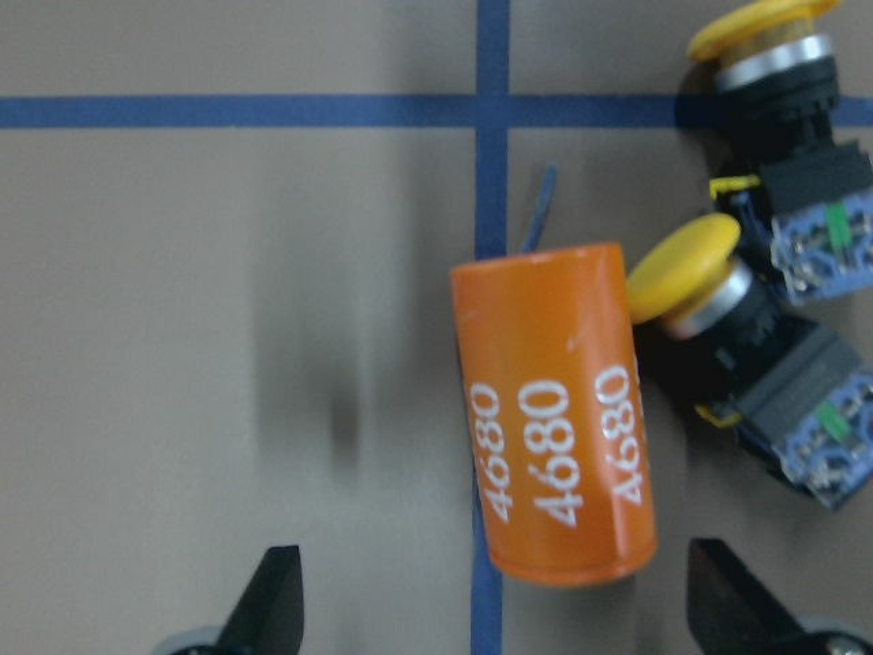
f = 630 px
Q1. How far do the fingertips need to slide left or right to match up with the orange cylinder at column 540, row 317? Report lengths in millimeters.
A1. 12 mm right

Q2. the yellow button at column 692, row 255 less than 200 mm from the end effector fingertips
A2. yes

